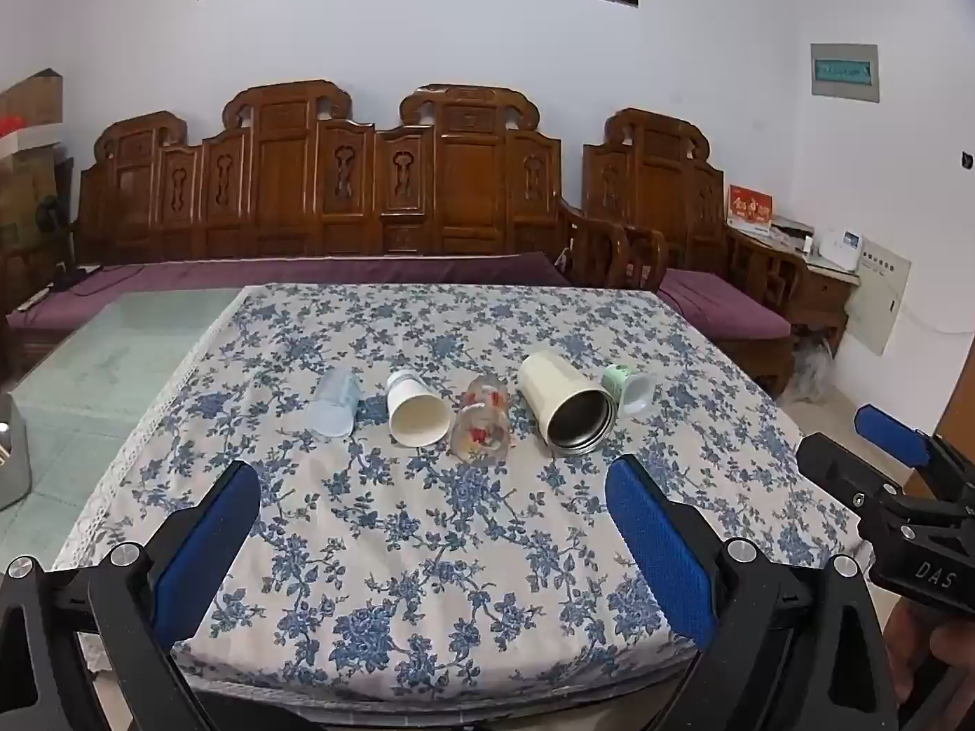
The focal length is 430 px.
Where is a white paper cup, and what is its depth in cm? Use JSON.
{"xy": [415, 417], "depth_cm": 47.9}
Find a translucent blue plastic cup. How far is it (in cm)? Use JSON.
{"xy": [333, 404], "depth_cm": 47.5}
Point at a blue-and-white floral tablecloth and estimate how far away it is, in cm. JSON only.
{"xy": [434, 565], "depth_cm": 34.7}
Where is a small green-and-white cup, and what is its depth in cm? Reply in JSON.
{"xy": [628, 388], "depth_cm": 53.5}
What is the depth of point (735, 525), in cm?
36.0
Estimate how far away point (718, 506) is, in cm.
39.0
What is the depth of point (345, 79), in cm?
140.2
